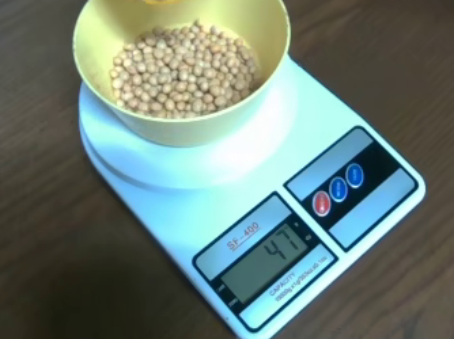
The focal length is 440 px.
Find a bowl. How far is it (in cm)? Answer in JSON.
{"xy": [235, 4], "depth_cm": 27.2}
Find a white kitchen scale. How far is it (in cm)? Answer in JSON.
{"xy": [267, 205], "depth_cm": 26.6}
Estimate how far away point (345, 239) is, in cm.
26.1
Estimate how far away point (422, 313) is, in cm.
25.8
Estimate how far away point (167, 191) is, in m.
0.265
